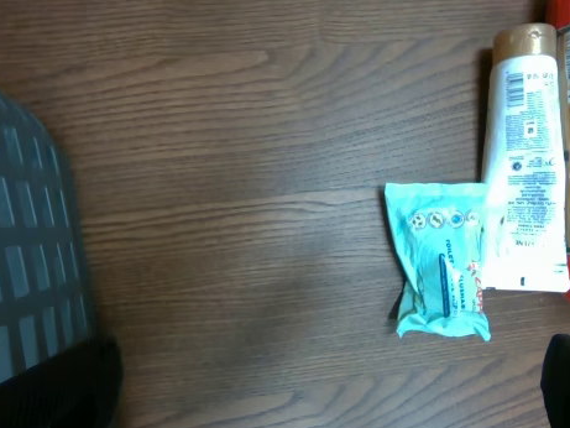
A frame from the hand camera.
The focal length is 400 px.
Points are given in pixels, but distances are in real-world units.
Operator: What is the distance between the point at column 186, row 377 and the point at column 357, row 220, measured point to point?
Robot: 7.5 in.
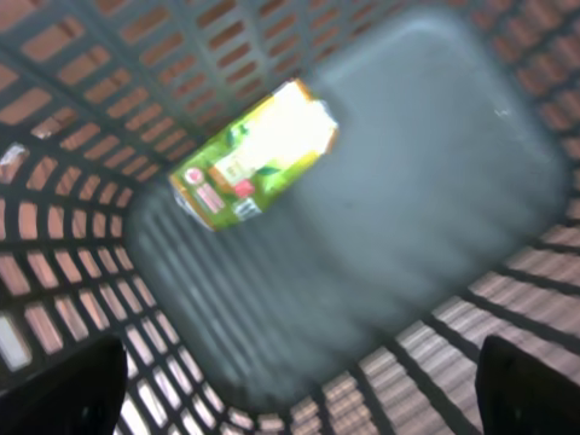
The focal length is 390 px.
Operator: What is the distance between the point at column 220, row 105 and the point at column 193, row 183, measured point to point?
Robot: 2.5 in.
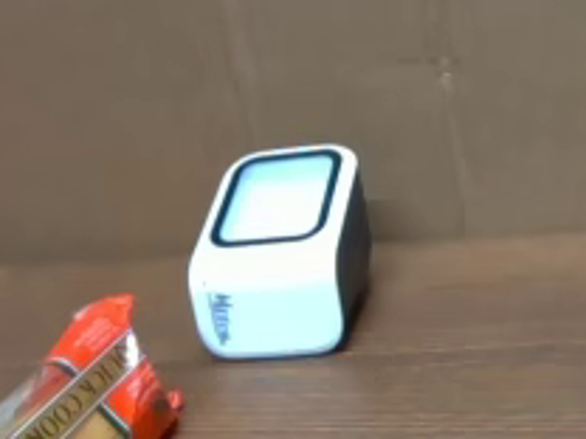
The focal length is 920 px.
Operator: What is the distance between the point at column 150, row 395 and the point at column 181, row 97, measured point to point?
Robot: 11.4 in.
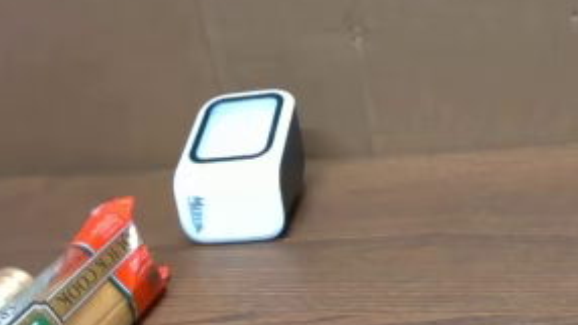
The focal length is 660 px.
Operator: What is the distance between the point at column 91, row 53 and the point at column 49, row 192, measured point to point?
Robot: 6.2 in.
